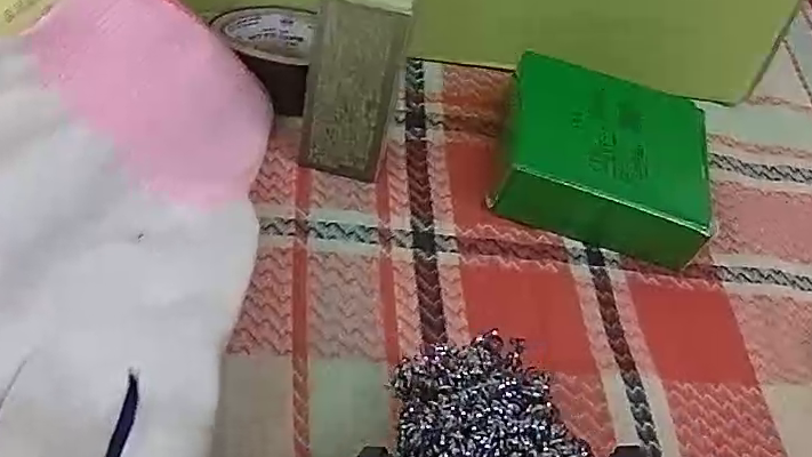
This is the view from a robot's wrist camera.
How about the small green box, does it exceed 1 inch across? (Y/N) Y.
